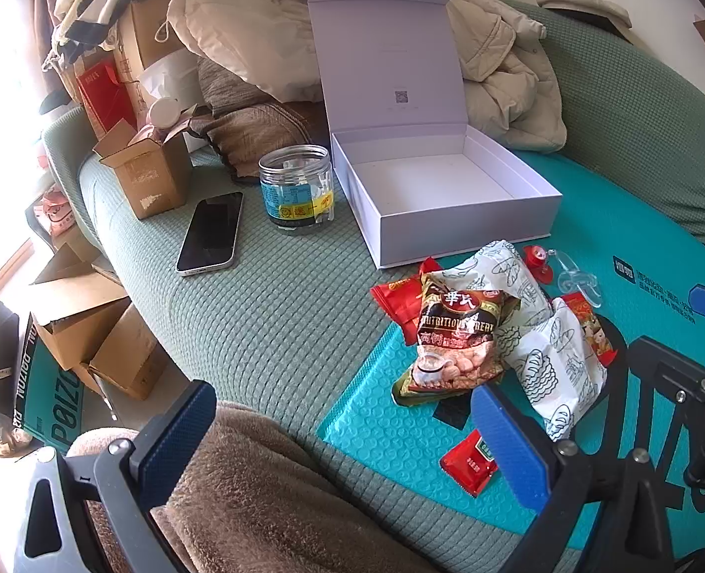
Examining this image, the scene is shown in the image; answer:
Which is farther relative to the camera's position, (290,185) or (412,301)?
(290,185)

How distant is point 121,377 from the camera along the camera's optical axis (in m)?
0.459

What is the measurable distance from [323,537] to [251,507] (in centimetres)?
4.6

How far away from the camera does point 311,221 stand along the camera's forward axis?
31.9 centimetres

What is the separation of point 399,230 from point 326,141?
278mm

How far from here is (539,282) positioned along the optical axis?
0.894ft

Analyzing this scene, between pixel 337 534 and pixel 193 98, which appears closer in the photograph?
pixel 337 534

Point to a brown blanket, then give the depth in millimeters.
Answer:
[265,518], 127 millimeters

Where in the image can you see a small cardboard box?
(149, 168)

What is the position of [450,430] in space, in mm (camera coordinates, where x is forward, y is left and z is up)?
(187, -68, -99)

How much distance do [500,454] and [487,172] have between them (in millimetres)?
420

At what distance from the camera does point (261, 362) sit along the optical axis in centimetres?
23.5

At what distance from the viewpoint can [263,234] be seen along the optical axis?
1.095 ft

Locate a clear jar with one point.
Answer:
(298, 188)

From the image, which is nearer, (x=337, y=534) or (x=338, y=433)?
(x=337, y=534)

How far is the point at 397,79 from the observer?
1.205 ft

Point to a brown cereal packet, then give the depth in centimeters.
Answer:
[454, 344], 18.9 centimeters

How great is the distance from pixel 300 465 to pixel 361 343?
10.7 cm

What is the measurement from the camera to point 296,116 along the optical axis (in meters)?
0.416

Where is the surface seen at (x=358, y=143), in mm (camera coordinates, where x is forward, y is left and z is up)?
(406, -9, 206)

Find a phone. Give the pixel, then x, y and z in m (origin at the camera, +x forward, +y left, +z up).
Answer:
[211, 233], at (0.331, 0.167, 0.064)

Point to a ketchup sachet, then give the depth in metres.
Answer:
[469,461], 0.165 metres

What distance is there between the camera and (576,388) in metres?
0.158
